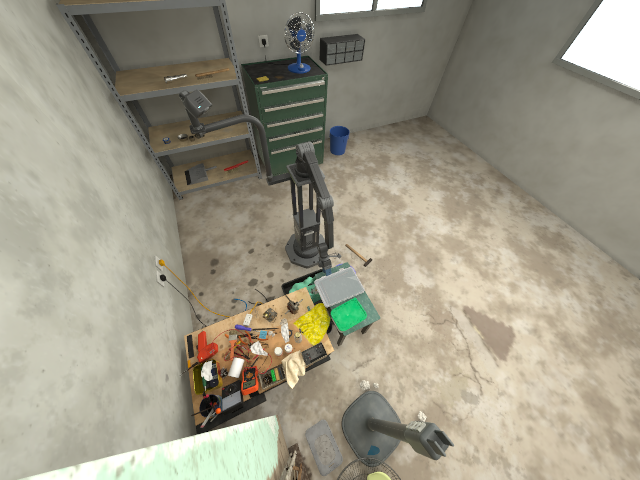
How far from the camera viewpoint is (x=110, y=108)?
170.2 cm

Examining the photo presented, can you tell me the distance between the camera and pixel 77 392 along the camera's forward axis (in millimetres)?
707

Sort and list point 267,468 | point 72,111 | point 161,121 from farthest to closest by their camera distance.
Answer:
point 161,121 → point 72,111 → point 267,468

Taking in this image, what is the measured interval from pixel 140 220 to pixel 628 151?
3.802 metres

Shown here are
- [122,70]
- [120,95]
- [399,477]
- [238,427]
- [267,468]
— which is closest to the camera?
[238,427]

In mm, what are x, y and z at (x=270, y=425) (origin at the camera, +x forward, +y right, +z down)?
(1149, -237, 890)

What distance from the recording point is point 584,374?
171.2cm

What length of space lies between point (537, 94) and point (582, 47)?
1.361 ft

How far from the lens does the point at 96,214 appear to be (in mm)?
1103

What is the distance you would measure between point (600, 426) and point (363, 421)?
1544 millimetres

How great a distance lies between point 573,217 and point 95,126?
13.378 feet

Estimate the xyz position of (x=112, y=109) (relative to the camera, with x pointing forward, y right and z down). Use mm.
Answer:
(1732, -1500, -943)

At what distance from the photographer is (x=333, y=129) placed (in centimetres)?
296.8

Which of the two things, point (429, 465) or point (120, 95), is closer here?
point (429, 465)

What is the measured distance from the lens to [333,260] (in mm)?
2176

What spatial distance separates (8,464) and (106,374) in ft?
1.151

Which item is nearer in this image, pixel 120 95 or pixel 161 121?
pixel 120 95

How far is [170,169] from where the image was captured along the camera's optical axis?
269.9cm

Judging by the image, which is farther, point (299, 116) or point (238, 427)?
point (299, 116)

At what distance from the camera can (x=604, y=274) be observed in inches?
86.29

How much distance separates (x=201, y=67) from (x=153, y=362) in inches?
87.13

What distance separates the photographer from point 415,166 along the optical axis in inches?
117.65

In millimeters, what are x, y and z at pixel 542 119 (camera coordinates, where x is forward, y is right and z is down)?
(2440, 2266, -1227)
